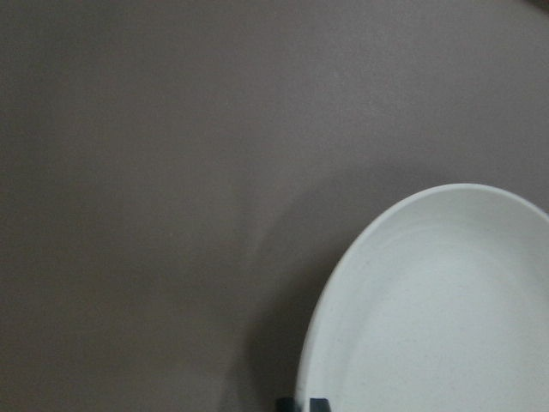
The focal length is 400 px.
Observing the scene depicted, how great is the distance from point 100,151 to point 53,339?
0.276 ft

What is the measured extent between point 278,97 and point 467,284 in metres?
0.146

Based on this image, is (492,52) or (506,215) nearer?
(506,215)

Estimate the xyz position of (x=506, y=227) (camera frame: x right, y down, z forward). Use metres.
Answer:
(0.125, 0.010, 0.215)

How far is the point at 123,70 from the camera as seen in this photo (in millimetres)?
194

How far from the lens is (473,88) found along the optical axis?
25.6 cm

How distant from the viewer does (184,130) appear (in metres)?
0.198

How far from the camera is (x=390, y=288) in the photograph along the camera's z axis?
20.1cm

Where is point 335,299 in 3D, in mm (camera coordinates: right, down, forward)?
(28, 41, 182)

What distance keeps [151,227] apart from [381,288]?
115 millimetres

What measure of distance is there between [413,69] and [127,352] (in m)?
0.222

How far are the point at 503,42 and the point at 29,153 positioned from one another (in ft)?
0.965

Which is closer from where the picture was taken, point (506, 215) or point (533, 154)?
point (506, 215)

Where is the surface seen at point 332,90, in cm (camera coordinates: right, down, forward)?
(3.3, -6.7, 22.6)

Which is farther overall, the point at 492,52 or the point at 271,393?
the point at 492,52

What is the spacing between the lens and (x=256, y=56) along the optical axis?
0.216 meters

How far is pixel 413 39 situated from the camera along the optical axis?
0.815 ft

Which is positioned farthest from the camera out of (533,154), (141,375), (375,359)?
(533,154)

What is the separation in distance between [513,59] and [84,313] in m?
0.302

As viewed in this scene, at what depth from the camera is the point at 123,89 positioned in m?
0.193

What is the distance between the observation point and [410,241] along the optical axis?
203 mm

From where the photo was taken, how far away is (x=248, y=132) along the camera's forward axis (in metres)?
0.207

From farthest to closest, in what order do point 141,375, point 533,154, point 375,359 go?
point 533,154 > point 375,359 > point 141,375
